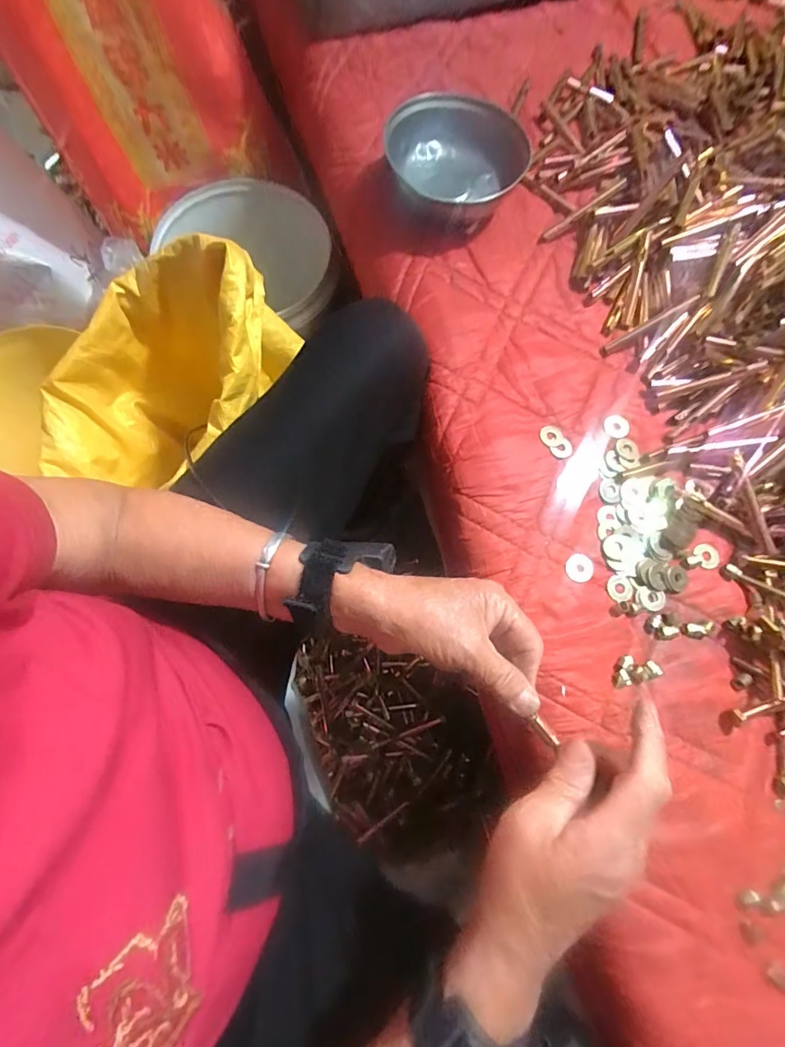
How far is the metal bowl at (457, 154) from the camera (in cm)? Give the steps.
Edge pixels: (384, 153), (531, 153)
True size ~ 15.0 cm
Apparent size = 531 - 384 = 147 px
Focal length ~ 470 px
Depth = focal length * true size / apparent size = 470 * 15.0 / 147 = 48.0 cm
